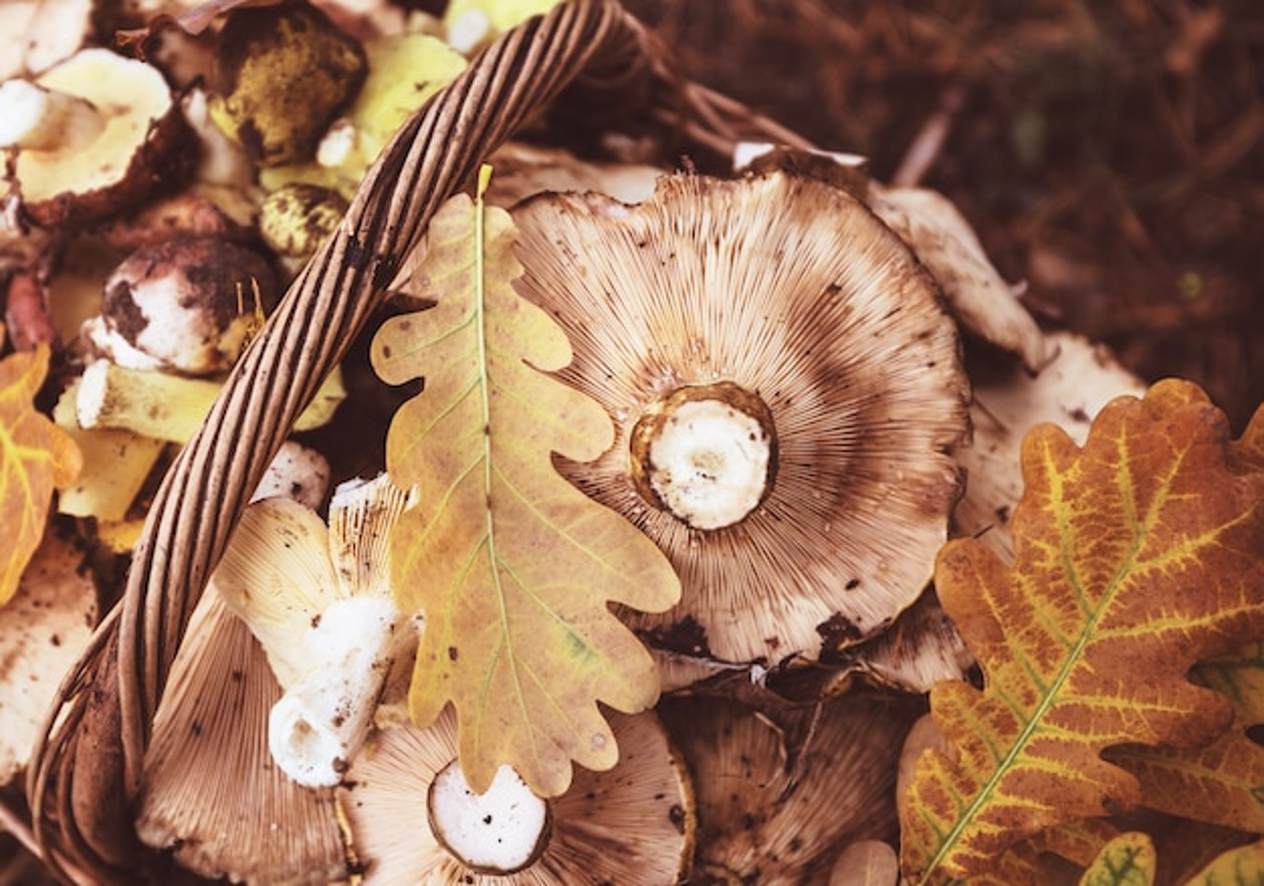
How far would I have to move to get from the white mushroom stem located at (336, 691) to the yellow leaf fragment located at (507, 523) in a straight line? I need it in cm.
4.8 centimetres
How much farther into the scene does point (366, 57) lie than the mushroom located at (758, 400)? I need it in cm.
5.6 centimetres
What distance separates the yellow leaf fragment located at (507, 523) from the camera? I need it in cm.
34.6 centimetres
So how far away from us is the white mushroom stem located at (336, 691) in this picture? I need it in cm.
35.1 centimetres
How far apart are the mushroom located at (758, 400) and point (255, 136) in real space, point to point? I need it in cm.
13.1 centimetres
How far are point (960, 578) and point (366, 57) from each other? I need it in cm.
18.3 centimetres
